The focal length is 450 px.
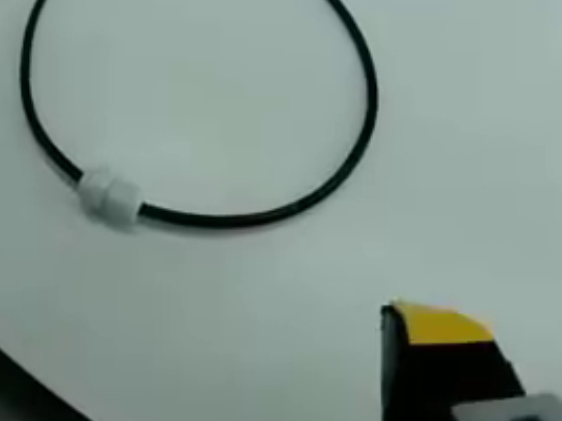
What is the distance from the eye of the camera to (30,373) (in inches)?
7.08

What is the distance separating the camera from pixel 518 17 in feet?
0.995

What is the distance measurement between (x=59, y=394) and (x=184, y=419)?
59mm

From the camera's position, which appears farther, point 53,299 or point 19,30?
point 19,30

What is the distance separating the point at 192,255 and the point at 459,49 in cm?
22.4

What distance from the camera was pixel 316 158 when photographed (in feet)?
0.781

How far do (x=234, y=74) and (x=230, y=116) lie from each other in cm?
2.9

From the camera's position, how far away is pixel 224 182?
0.227 metres

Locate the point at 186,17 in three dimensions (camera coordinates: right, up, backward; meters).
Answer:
(-0.059, 0.123, -0.261)

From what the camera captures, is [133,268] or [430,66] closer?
[133,268]

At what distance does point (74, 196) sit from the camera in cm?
21.3

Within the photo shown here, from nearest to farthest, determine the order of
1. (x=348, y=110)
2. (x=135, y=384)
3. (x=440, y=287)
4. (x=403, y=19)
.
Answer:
(x=135, y=384) < (x=440, y=287) < (x=348, y=110) < (x=403, y=19)

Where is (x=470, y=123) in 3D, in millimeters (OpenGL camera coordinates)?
(121, 48, -259)

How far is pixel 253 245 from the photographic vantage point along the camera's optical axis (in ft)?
0.714

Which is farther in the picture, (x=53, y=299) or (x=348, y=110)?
(x=348, y=110)

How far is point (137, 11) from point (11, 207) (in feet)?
0.498

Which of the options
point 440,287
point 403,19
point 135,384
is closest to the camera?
point 135,384

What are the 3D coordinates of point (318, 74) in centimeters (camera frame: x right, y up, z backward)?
(2.4, 8.0, -25.7)

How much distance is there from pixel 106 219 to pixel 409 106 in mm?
185

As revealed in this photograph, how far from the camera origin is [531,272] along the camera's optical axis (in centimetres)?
23.1

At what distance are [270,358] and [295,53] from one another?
0.176 metres

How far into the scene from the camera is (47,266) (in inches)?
7.81

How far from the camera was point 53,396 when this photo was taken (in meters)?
0.182
